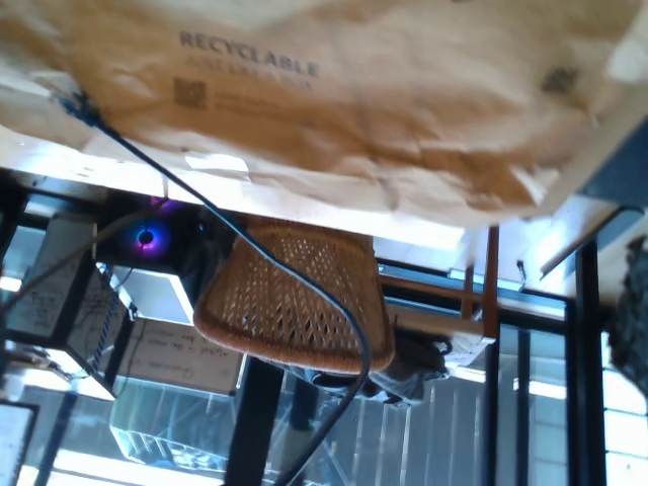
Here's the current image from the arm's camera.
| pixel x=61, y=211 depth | 2.5 meters |
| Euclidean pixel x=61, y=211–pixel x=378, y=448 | 1.7 meters |
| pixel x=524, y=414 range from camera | 2.7 meters |
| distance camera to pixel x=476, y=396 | 2.8 meters |
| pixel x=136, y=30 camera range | 0.5 meters |
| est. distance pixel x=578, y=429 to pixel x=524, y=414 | 0.4 meters |
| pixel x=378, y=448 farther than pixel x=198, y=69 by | 2.2 meters |
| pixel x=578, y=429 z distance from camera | 2.3 meters |
